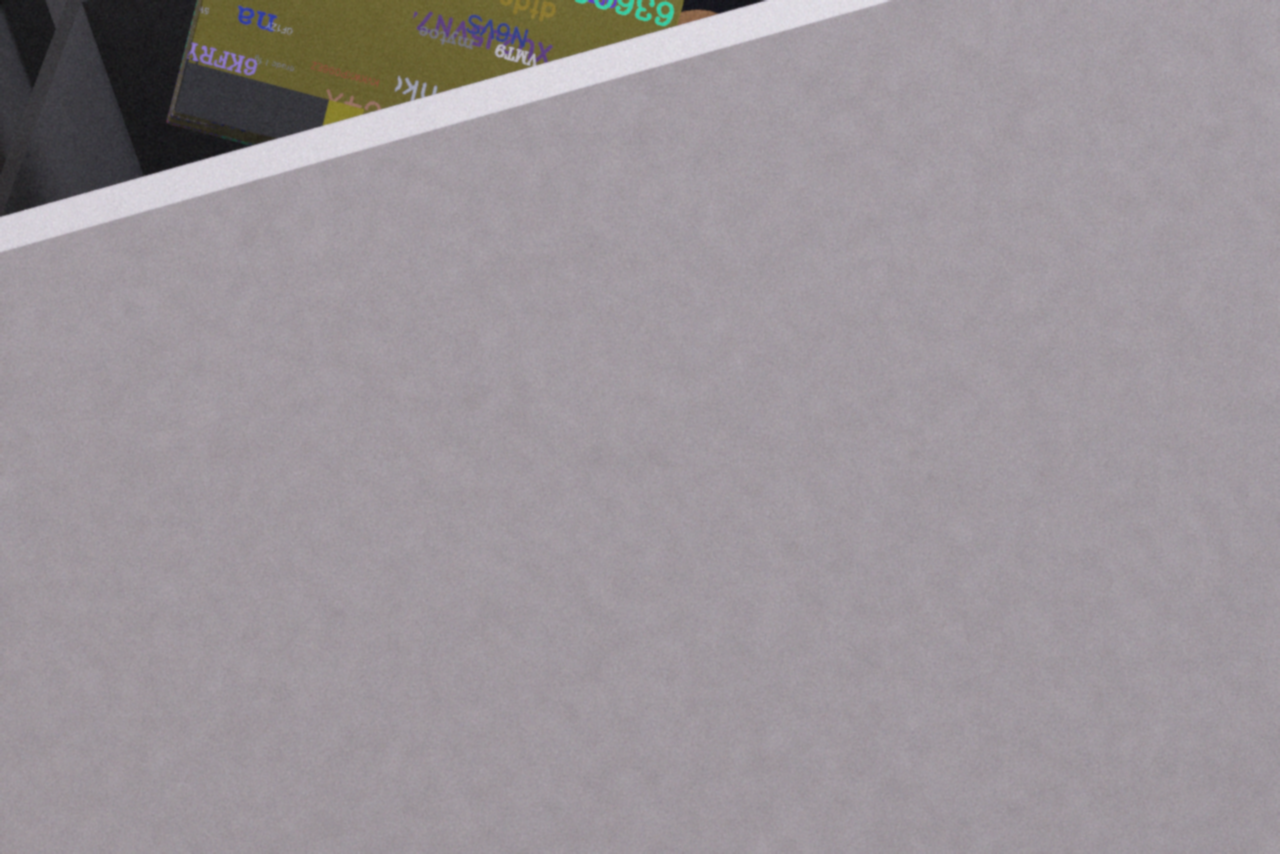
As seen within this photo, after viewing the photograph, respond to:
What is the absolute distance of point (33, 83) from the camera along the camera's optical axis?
1942 mm

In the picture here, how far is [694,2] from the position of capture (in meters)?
1.799

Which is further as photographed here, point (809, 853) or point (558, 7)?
point (558, 7)

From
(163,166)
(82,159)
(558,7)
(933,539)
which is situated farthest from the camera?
(163,166)

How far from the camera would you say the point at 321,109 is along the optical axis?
1520 millimetres

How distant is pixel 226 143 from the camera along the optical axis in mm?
1844

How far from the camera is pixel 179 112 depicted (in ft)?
4.944

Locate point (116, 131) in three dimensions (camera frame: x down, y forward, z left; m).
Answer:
(-0.164, 1.818, 0.290)

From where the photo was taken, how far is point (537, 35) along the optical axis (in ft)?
5.050

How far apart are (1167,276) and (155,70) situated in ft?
3.522

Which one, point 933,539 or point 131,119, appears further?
point 131,119

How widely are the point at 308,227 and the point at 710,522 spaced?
13.6cm

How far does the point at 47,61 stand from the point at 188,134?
0.123 metres

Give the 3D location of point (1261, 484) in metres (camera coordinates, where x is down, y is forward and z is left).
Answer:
(0.015, 0.874, -0.166)

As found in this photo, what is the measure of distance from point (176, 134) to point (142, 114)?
0.86 inches

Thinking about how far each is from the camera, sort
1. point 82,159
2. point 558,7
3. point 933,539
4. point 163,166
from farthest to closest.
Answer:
1. point 163,166
2. point 82,159
3. point 558,7
4. point 933,539

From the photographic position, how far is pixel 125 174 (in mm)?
1818

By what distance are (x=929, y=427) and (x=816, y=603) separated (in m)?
0.059

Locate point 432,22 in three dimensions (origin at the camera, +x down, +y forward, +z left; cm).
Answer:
(-18.9, 153.0, 9.7)

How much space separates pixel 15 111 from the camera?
1.898 meters

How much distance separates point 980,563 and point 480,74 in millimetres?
709

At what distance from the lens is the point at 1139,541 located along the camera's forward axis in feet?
2.879
